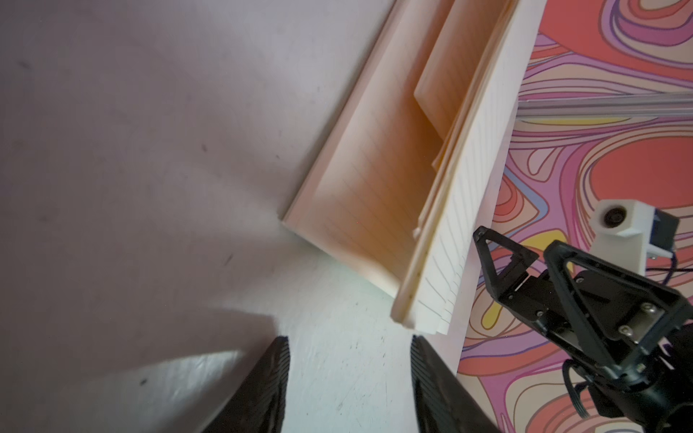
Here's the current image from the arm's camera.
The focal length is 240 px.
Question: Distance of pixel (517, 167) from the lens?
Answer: I'd say 66.6 centimetres.

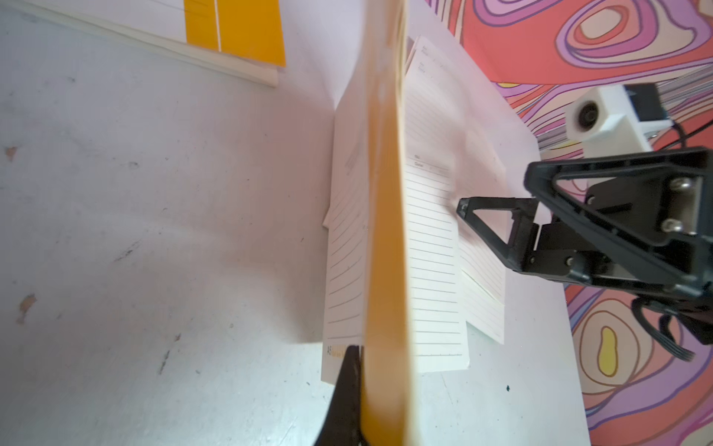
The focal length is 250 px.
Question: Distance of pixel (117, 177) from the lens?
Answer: I'd say 12.7 centimetres.

